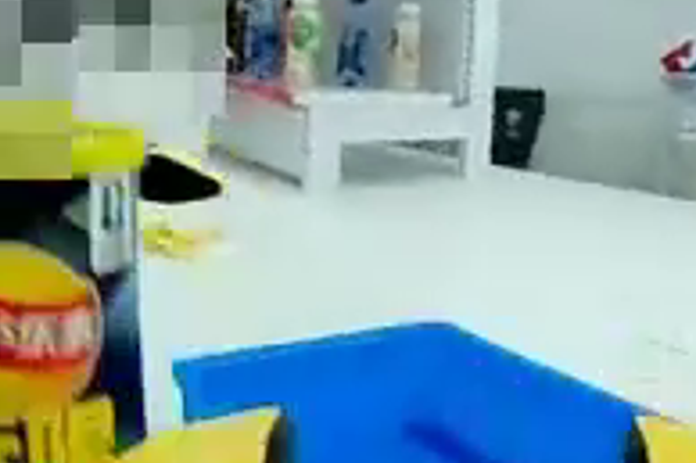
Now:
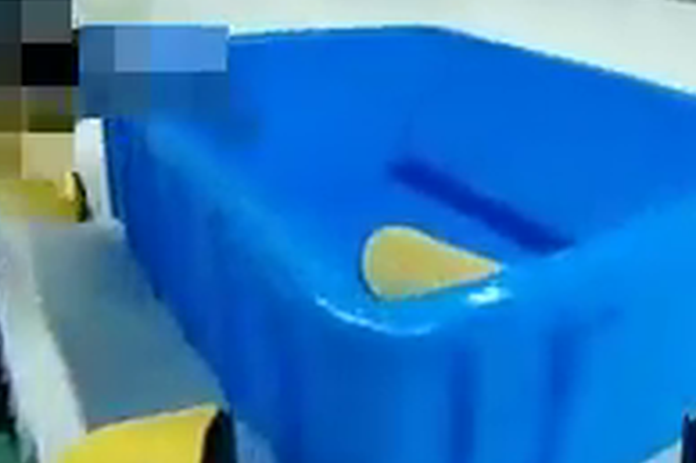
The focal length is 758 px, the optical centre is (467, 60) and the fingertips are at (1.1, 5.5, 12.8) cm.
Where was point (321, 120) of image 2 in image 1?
[351, 402]
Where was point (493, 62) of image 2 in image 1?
[492, 362]
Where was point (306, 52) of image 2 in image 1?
[336, 355]
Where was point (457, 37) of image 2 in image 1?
[462, 336]
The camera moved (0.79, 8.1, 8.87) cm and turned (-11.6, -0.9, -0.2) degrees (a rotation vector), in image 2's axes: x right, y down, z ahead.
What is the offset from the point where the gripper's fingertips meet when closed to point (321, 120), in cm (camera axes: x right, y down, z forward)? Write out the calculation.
Match in image 1: (351, 402)
Lens distortion: too large to triangulate
Depth by eye ≈ 33.1 cm
Right of the camera = (x − centre x) × depth / focal length = (321 − 467) × 33.1 / 758 = -6.4 cm
Down from the camera = (y − centre y) × depth / focal length = (120 − 60) × 33.1 / 758 = 2.6 cm
Offset = (right, down, depth) − fingertips = (-6.4, 2.6, 33.1) − (1.1, 5.5, 12.8) = (-7.5, -2.9, 20.3) cm
Between the fingers? no
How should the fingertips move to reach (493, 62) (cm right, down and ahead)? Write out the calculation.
Match in image 1: (492, 362)
Lens distortion: too large to triangulate
Depth by eye ≈ 32.3 cm
Right of the camera = (x − centre x) × depth / focal length = (493 − 467) × 32.3 / 758 = 1.1 cm
Down from the camera = (y − centre y) × depth / focal length = (62 − 60) × 32.3 / 758 = 0.1 cm
Offset = (right, down, depth) − fingertips = (1.1, 0.1, 32.3) − (1.1, 5.5, 12.8) = (0.0, -5.4, 19.5) cm
Between the fingers? no
